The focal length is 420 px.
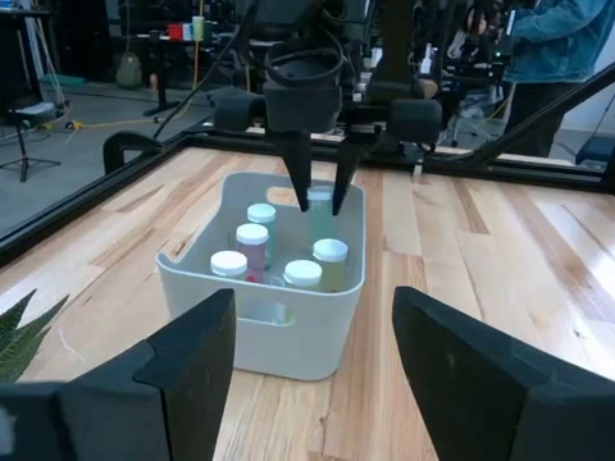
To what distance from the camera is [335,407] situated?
0.282 meters

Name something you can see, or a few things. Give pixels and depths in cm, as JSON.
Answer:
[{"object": "basket", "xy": [282, 343], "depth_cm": 28.3}]

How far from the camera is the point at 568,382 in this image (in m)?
0.061

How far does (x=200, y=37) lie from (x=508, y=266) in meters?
4.550

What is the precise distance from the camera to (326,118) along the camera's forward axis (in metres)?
0.290

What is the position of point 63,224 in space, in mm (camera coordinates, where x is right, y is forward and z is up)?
(-289, 472, 7)

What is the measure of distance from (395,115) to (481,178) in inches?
18.83

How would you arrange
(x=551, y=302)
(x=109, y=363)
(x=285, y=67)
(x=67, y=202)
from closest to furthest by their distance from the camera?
(x=109, y=363) < (x=285, y=67) < (x=551, y=302) < (x=67, y=202)

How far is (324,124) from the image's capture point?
11.54 inches

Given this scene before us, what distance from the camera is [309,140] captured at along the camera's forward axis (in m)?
0.363

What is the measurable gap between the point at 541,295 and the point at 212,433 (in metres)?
0.428

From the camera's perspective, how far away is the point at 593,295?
1.426 ft

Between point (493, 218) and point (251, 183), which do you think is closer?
point (251, 183)

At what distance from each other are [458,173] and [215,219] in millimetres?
499

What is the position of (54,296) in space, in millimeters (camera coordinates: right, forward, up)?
(-227, 356, -59)

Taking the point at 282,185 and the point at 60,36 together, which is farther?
the point at 60,36

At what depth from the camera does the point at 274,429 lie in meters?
0.262

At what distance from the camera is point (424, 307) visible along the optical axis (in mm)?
91
